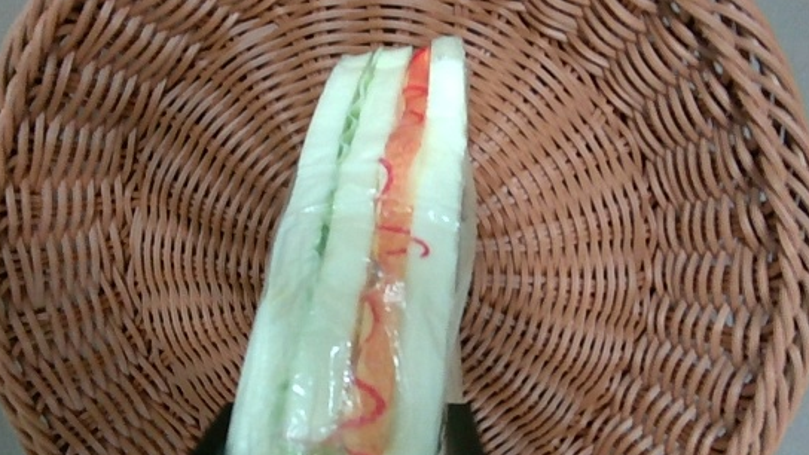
Is moving up or moving down in the wrist cam view what aims the gripper at the wrapped triangular sandwich located at x=353, y=327?
Up

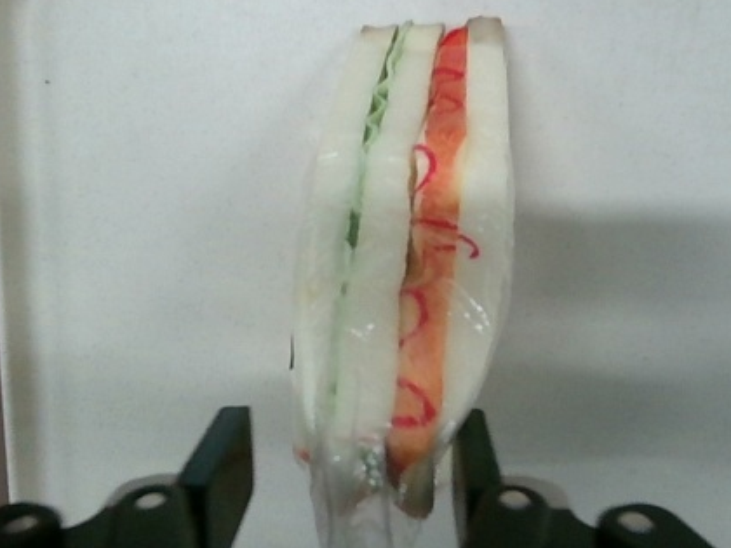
Is moving up or moving down in the wrist cam view what aims the gripper at the sandwich located at x=401, y=267?
Up

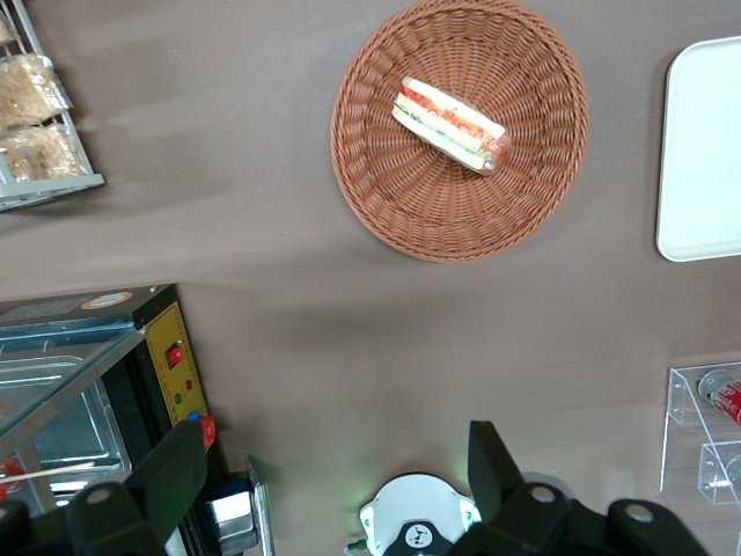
Is moving up or moving down in the wrist cam view what aims the gripper at the round reddish-brown basket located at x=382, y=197?
Up

